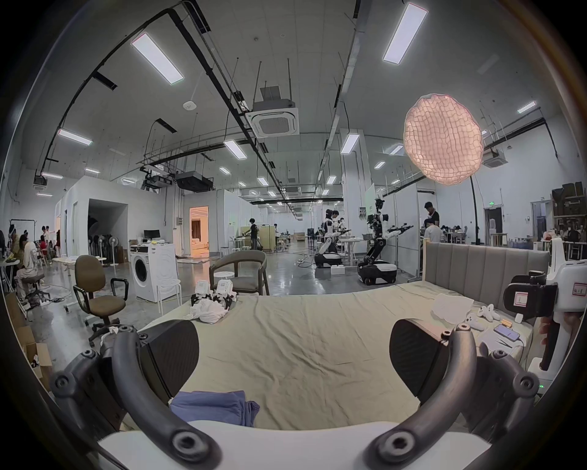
the spot at pixel (159, 251) distance from viewpoint ... 206 centimeters
the spot at pixel (165, 268) distance from viewpoint ... 215 centimeters
the spot at pixel (384, 149) distance from viewpoint ... 670 centimeters
the spot at pixel (309, 185) distance from viewpoint ... 863 centimeters
